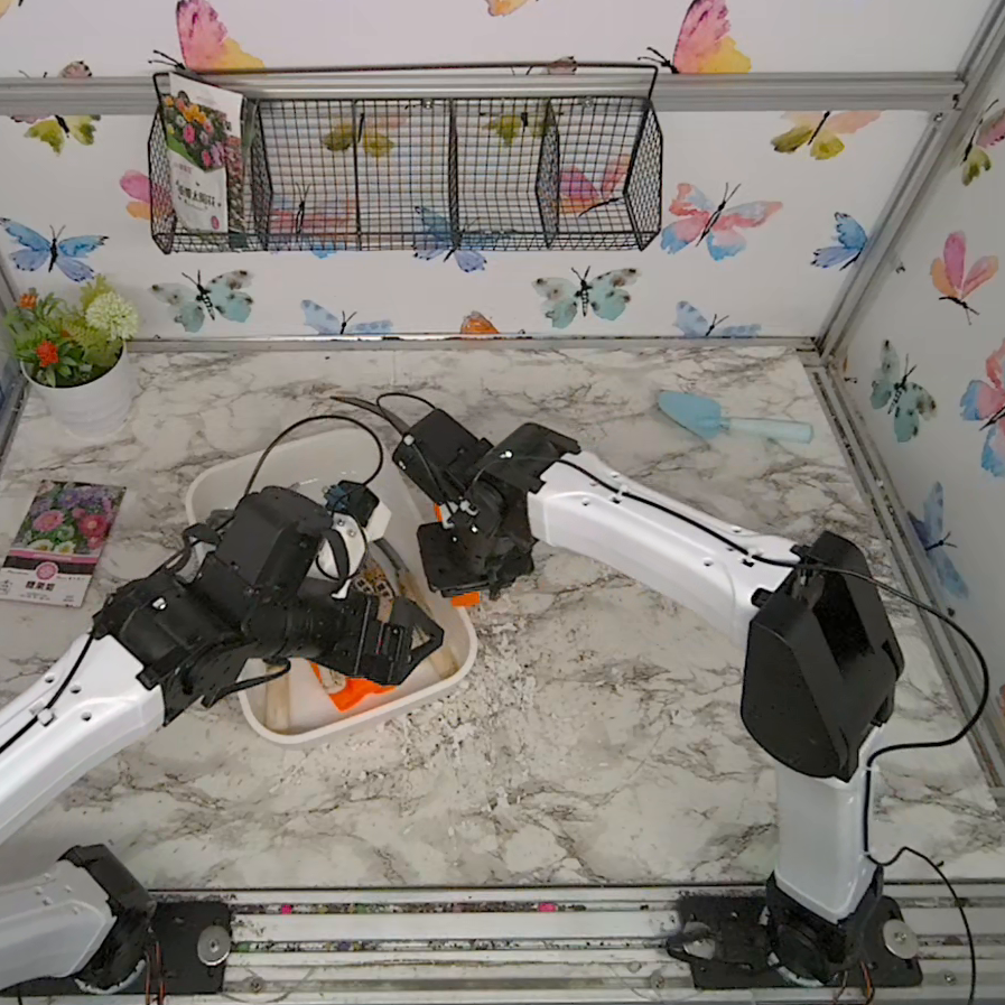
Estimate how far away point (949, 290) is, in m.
1.017
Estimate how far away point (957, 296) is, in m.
0.999
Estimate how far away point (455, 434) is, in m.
0.715
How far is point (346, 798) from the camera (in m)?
0.838
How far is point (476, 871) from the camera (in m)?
0.801
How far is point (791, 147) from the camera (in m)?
1.039
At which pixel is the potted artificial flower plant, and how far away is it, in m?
(73, 360), 1.022 m
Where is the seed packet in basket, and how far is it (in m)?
(204, 124), 0.887 m
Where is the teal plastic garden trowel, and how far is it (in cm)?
(705, 413), 115.2 cm
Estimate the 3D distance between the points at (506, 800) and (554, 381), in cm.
57.4
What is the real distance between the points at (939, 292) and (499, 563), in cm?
69.8
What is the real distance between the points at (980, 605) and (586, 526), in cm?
70.4
